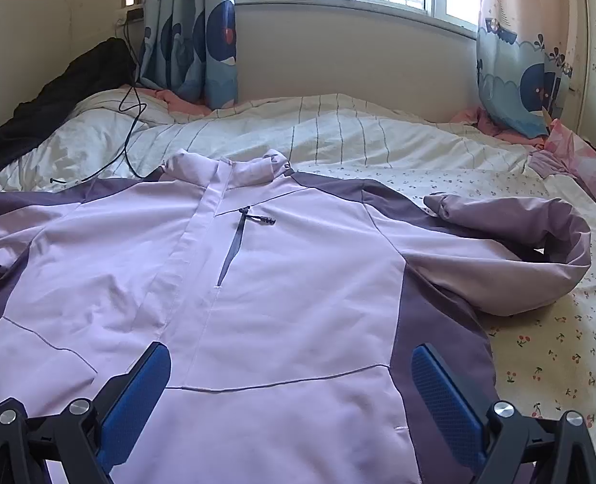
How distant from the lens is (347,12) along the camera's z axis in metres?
0.784

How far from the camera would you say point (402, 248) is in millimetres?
252

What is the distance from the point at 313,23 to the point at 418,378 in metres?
1.062

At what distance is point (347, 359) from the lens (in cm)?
15.4

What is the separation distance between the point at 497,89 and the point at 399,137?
0.584 meters

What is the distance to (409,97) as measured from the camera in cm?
95.3

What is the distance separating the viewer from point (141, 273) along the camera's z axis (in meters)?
0.198

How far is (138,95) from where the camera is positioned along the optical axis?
64.7 centimetres

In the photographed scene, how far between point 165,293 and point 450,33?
4.054 ft

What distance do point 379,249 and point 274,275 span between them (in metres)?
0.094

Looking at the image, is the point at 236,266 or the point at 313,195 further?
the point at 313,195

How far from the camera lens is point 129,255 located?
214 millimetres

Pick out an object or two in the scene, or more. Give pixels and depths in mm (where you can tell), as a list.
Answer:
- small chest pocket zip [235, 242]: 246 mm
- thin black cable [137, 118]
- rumpled striped quilt [338, 137]: 650 mm
- bed [579, 362]

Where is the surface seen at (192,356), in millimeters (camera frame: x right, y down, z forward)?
(-57, 62, 145)

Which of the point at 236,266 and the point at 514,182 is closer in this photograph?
the point at 236,266

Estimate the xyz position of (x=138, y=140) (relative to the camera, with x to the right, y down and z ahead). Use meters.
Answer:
(-0.361, -0.240, 0.583)

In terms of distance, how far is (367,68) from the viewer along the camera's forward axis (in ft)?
2.944

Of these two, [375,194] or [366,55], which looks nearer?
[375,194]
